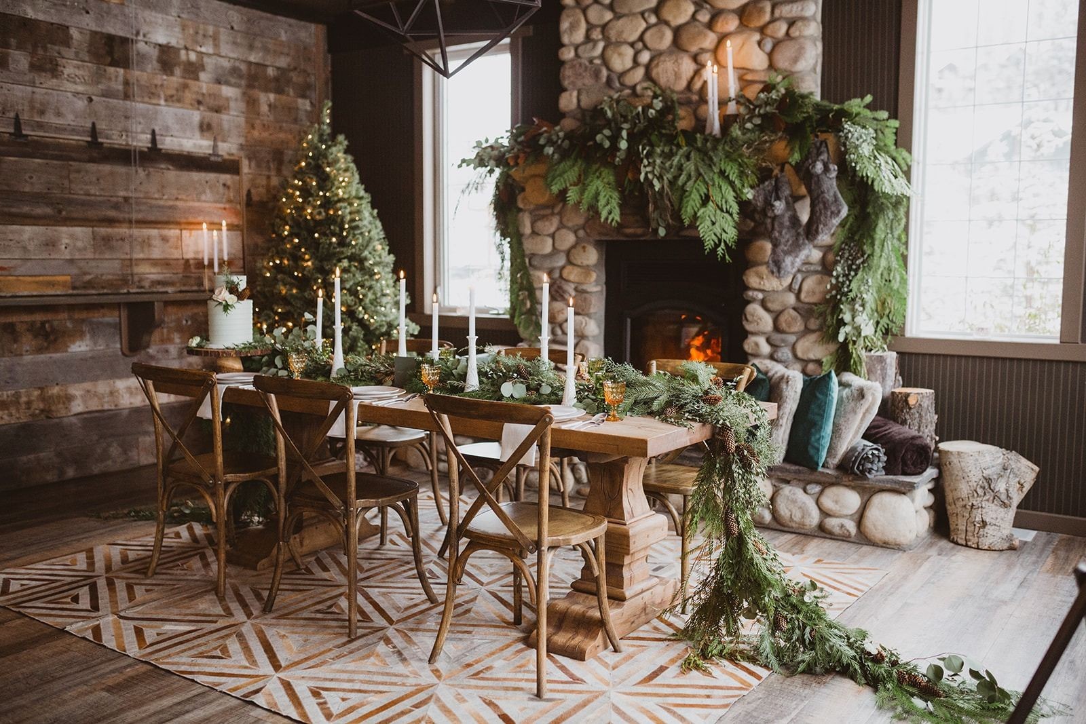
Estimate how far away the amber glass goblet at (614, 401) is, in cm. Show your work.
Edges: (614, 381), (614, 421)
Physical span ≈ 13.6 cm
Span in pixels = 421 - 381 = 40 px
Focal length ≈ 930 px
Depth = focal length · physical span / span in pixels = 930 · 13.6 / 40 = 316.2 cm
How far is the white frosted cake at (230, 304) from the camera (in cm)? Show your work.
Edges: (226, 271), (226, 347)
Physical span ≈ 35.6 cm
Span in pixels = 347 - 271 = 76 px
Depth = focal length · physical span / span in pixels = 930 · 35.6 / 76 = 435.6 cm
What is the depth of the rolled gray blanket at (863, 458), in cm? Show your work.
Edges: (841, 460), (886, 460)
Physical span ≈ 22.2 cm
Span in pixels = 886 - 841 = 45 px
Depth = focal length · physical span / span in pixels = 930 · 22.2 / 45 = 458.8 cm
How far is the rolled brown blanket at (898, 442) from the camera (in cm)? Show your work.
Edges: (865, 439), (927, 440)
Physical span ≈ 30.7 cm
Span in pixels = √((927 - 865)² + (440 - 439)²) = 62 px
Depth = focal length · physical span / span in pixels = 930 · 30.7 / 62 = 460.5 cm
